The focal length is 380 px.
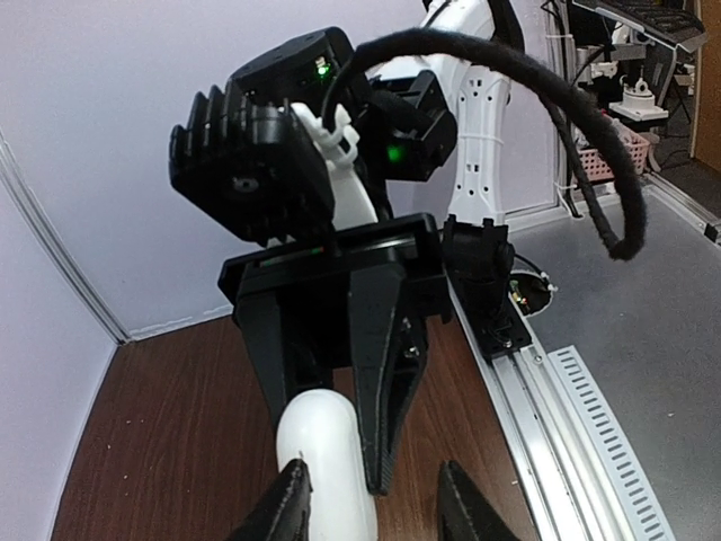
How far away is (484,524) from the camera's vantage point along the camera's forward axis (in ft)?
0.21

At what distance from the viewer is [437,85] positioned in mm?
251

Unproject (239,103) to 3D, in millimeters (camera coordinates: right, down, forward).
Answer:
(-33, -45, 84)

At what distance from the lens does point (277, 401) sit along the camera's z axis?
0.417 ft

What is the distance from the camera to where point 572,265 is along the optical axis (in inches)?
21.73

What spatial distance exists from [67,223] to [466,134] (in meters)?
0.75

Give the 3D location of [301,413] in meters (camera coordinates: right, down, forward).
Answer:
(-0.021, 0.040, 0.110)

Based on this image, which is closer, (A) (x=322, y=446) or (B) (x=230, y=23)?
(A) (x=322, y=446)

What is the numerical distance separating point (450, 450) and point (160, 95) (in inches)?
25.61

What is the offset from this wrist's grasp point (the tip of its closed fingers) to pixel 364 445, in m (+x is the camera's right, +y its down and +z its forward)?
(-0.003, 0.000, 0.023)

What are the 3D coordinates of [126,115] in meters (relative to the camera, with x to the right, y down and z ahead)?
(-0.405, -0.276, 0.499)

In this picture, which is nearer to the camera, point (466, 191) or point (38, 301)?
point (466, 191)

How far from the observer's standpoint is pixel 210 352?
62.0cm

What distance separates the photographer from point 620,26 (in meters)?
0.47

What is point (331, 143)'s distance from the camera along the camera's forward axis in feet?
0.39

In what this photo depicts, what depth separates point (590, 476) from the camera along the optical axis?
0.32 m

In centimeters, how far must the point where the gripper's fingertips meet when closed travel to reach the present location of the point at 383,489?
2.6

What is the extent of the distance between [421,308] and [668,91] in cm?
158.4

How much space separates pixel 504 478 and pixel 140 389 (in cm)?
60.9

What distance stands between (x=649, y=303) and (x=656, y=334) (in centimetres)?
5.9

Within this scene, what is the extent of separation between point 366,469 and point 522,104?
0.64m

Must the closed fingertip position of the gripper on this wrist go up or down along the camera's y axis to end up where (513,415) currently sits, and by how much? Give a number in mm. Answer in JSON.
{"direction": "down", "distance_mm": 102}

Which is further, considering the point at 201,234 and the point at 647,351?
the point at 201,234

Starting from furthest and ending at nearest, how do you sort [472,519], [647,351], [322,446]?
[647,351]
[322,446]
[472,519]

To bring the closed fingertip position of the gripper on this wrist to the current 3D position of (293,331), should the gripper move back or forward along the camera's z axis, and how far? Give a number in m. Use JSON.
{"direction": "forward", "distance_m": 0.059}

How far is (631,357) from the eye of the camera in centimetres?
39.9

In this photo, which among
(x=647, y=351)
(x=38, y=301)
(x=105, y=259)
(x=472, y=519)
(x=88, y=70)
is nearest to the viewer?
(x=472, y=519)
